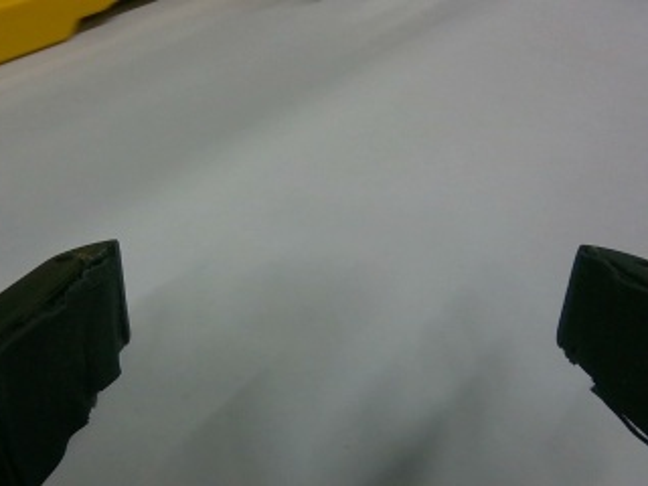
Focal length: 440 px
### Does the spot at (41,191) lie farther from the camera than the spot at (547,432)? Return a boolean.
true

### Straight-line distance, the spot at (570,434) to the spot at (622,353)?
It comes to 0.063 meters.

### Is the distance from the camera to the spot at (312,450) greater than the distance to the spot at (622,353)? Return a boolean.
true

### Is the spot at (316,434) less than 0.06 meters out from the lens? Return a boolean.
false

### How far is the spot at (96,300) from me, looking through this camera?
0.072 meters from the camera.

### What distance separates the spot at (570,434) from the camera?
I'd estimate 0.125 meters.

